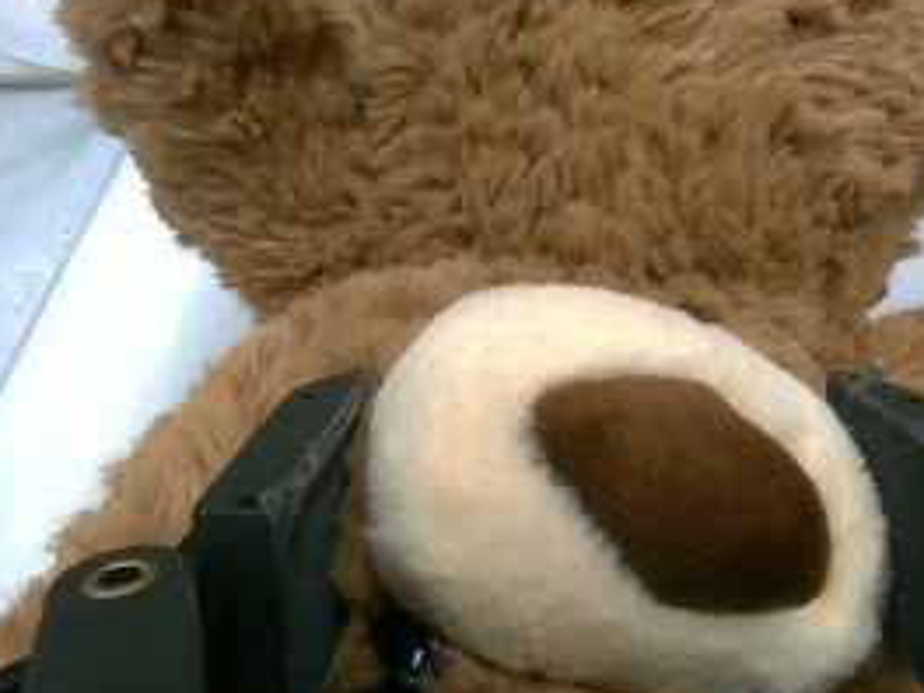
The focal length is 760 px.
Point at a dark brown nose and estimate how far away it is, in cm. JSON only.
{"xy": [684, 488], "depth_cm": 7.8}
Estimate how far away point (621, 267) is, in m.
0.15
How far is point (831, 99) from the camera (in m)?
0.15
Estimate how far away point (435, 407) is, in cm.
8.5
